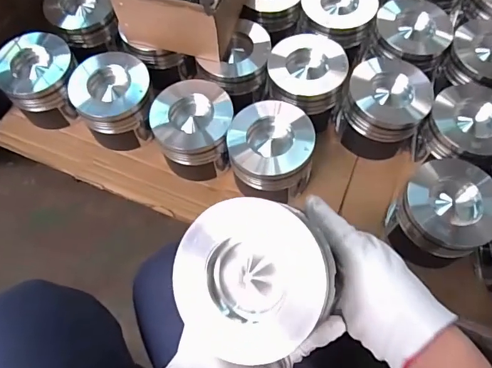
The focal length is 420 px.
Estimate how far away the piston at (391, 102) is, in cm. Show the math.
Edge pixels: (383, 56), (383, 160)
True size ≈ 15.0 cm
Size in pixels = 160 - 56 = 104 px
Distance = focal length × true size / size in pixels = 420 × 15.0 / 104 = 60.6 cm
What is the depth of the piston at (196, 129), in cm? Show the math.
Edge pixels: (192, 79), (192, 180)
True size ≈ 14.6 cm
Size in pixels = 180 - 79 = 101 px
Distance = focal length × true size / size in pixels = 420 × 14.6 / 101 = 60.7 cm
